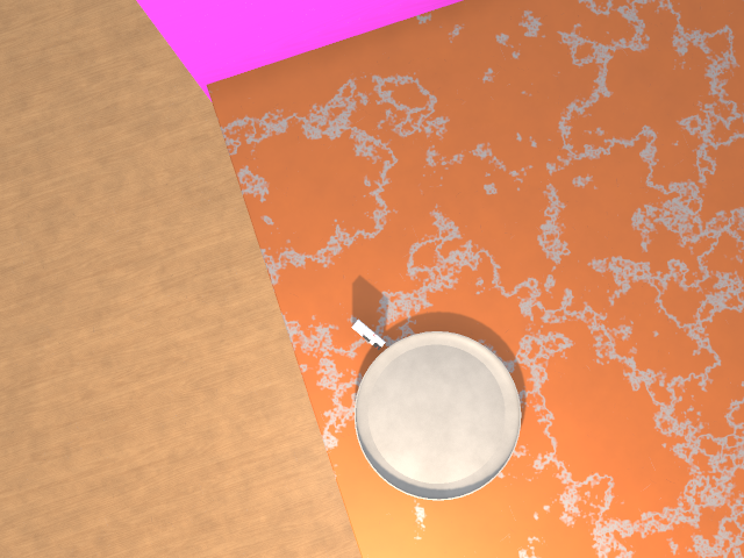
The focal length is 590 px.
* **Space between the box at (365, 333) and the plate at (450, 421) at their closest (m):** 0.007 m
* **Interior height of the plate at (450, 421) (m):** 0.014 m
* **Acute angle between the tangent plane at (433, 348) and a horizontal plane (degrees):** 3 deg
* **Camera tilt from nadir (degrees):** 4 deg
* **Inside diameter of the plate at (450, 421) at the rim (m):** 0.254 m
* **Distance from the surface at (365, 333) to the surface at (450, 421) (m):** 0.195 m
